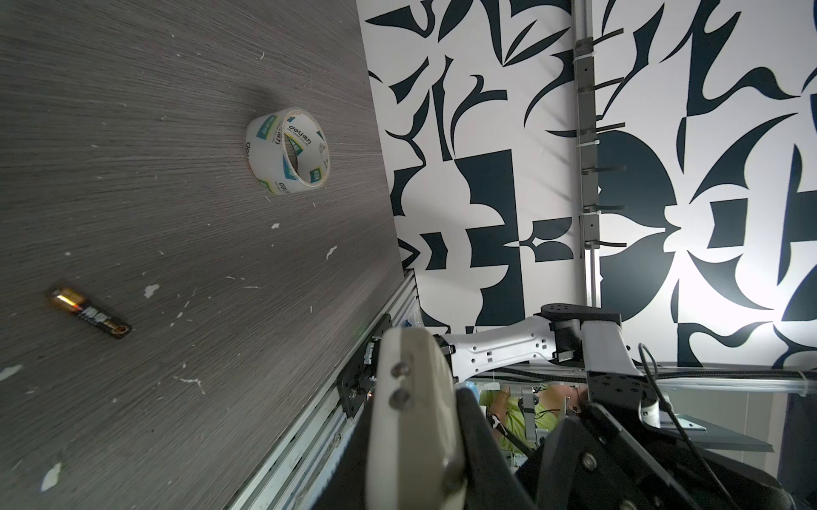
Question: Does the tape roll measure wider than 4 centimetres across?
Answer: Yes.

Question: Check which of the battery and the tape roll is farther from the camera.
Answer: tape roll

